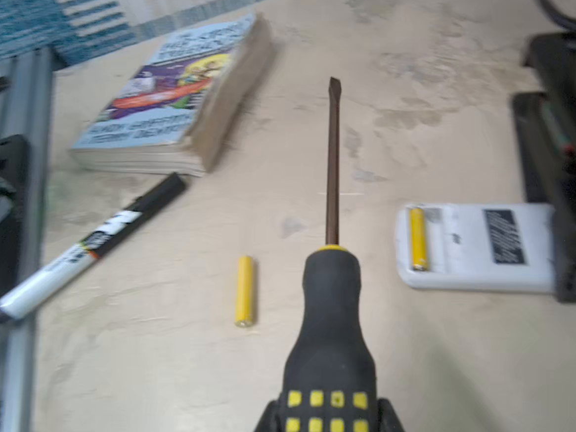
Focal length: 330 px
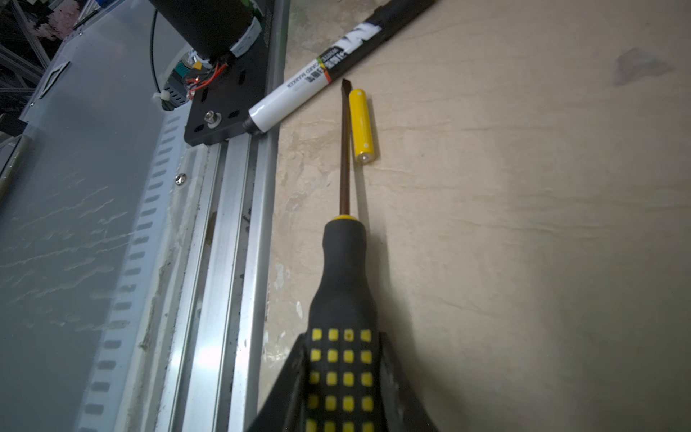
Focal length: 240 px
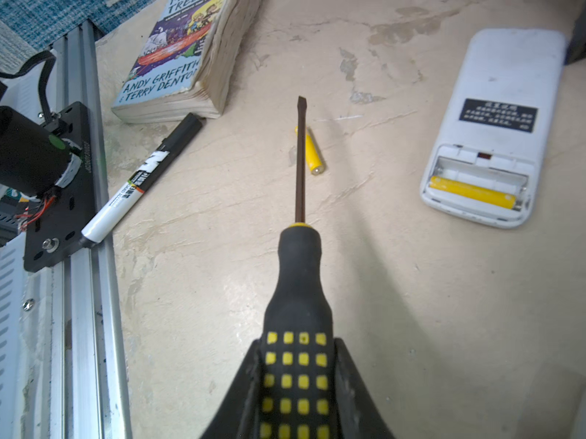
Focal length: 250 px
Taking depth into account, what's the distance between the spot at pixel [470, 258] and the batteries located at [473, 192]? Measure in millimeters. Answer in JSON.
{"estimate_mm": 35}
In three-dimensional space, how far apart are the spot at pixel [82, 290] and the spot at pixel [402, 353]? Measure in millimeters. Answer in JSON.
{"estimate_mm": 254}
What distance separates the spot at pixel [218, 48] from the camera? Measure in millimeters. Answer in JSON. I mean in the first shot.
{"estimate_mm": 367}
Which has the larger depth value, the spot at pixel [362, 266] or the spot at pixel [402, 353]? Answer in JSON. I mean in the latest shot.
{"estimate": "spot at pixel [362, 266]"}
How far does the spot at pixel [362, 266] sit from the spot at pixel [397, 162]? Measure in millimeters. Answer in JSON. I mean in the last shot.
{"estimate_mm": 74}
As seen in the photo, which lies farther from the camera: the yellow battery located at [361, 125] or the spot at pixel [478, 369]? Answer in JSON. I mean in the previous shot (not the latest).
{"estimate": "yellow battery located at [361, 125]"}
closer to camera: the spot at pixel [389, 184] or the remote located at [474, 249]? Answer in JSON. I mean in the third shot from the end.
{"estimate": "remote located at [474, 249]"}
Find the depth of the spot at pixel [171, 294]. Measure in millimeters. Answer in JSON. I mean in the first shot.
{"estimate_mm": 230}
